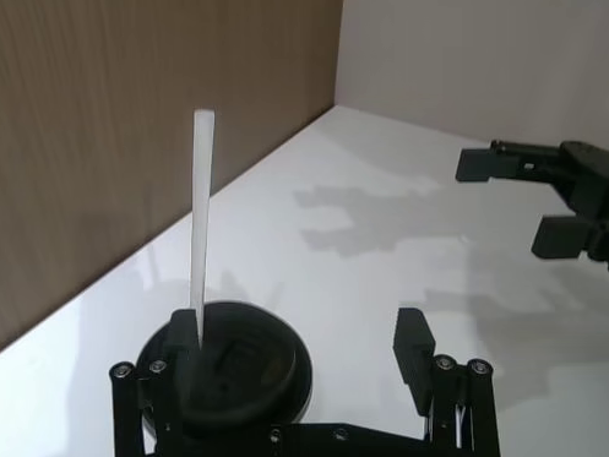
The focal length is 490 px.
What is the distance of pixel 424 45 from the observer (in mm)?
684

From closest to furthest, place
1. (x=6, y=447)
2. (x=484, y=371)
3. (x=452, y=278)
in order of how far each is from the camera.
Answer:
(x=484, y=371) → (x=6, y=447) → (x=452, y=278)

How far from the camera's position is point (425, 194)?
596 mm

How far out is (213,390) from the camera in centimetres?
22.6

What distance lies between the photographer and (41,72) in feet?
1.032

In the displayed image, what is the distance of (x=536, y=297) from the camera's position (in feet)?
1.487

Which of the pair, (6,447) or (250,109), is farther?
(250,109)

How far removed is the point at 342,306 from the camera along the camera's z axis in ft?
1.413

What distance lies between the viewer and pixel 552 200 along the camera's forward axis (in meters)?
0.600

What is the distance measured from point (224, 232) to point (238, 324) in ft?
0.839

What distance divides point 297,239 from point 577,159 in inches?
10.86

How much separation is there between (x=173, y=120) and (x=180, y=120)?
1.1 centimetres

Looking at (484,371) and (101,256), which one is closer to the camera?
(484,371)

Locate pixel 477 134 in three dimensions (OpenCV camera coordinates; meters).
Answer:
(0.251, -0.138, 0.716)

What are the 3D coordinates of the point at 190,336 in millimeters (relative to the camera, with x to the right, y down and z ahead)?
(-36, 34, 150)

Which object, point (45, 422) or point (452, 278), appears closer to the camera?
point (45, 422)

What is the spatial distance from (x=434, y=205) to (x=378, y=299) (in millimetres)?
185

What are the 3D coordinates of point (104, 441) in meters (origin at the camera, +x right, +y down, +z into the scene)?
(-0.132, 0.141, 0.311)

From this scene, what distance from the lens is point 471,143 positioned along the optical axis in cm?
71.8

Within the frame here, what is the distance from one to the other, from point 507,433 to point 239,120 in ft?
1.326

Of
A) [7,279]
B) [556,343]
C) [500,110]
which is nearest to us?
[7,279]

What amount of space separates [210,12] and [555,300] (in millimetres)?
415

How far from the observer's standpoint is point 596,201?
0.282 m
